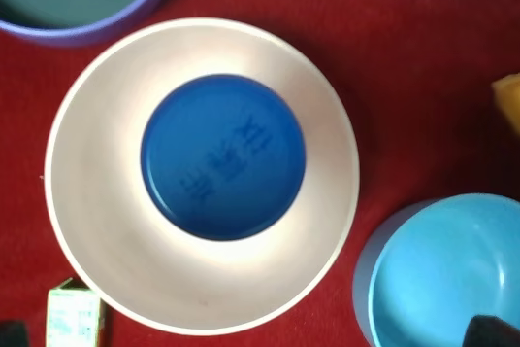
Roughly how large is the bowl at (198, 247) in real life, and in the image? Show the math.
True size ~ 15.7 cm
Opposite edges: (90, 64), (313, 287)
Size in pixels = sqrt((313 - 90)**2 + (287 - 64)**2) = 315 px
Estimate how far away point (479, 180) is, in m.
0.378
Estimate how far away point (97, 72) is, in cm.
29.9
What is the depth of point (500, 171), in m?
0.378
